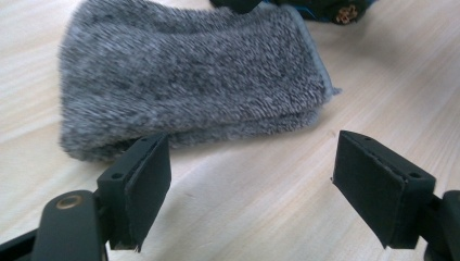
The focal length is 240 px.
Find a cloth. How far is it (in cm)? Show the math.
Location: (184, 76)
Edges: (61, 81), (330, 81)
Size in the image = 330 - 61 = 269 px
True size: about 15.2 cm
Depth = focal length * true size / size in the image = 240 * 15.2 / 269 = 13.6 cm
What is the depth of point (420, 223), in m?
0.064
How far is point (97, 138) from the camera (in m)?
0.114
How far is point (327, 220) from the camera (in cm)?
13.5
